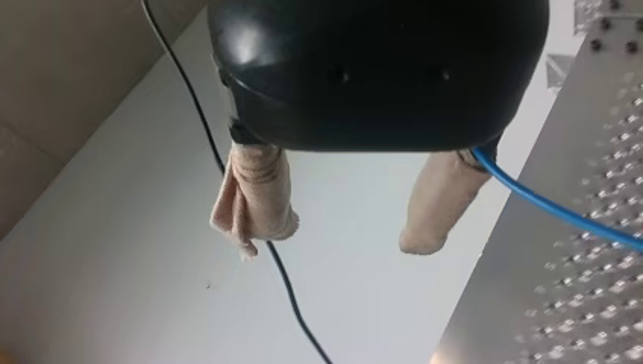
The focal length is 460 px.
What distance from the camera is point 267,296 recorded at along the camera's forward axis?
126.9 cm

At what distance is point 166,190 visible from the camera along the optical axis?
68.54 inches

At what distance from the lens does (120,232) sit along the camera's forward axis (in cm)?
170.2

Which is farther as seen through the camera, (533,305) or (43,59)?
(43,59)

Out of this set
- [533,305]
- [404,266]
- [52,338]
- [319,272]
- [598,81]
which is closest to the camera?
[533,305]

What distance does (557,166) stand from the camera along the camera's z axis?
392 mm

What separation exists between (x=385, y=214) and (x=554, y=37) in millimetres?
812

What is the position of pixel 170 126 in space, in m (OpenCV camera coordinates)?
(-0.672, -0.300, 1.987)

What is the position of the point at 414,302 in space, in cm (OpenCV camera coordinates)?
(21.1, 25.5, 110.5)

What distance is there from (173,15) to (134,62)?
0.335 m

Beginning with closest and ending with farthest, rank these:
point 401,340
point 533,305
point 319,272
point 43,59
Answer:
point 533,305 → point 401,340 → point 319,272 → point 43,59

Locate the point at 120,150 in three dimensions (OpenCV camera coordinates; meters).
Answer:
(-0.908, -0.200, 2.037)

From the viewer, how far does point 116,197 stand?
1.844 meters

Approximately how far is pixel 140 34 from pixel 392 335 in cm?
196.0

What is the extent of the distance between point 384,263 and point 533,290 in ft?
2.830

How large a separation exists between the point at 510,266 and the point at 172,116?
1.910 metres

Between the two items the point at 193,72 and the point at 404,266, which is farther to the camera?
the point at 193,72

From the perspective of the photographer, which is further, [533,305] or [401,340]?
[401,340]

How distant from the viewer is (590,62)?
0.443 meters

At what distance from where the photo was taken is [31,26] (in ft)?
6.283

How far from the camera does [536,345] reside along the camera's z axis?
31.8 cm

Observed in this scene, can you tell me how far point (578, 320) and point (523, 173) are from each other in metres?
0.134

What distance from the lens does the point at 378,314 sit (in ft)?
3.689
